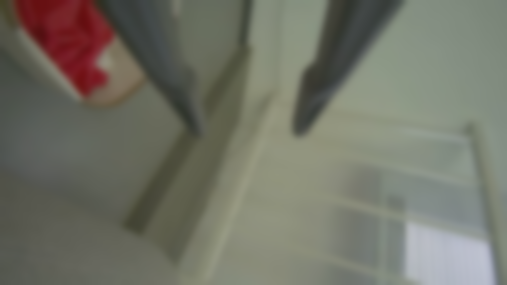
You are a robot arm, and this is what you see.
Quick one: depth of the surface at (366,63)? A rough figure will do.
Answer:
926 mm.
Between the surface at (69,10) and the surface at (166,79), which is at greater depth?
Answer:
The surface at (69,10).
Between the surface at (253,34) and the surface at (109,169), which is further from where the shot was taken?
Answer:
The surface at (253,34).
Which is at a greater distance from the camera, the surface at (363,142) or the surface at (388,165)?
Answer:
The surface at (363,142).
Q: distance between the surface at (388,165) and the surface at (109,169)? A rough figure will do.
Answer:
909 mm.
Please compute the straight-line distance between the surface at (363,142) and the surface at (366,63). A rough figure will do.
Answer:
338 mm.
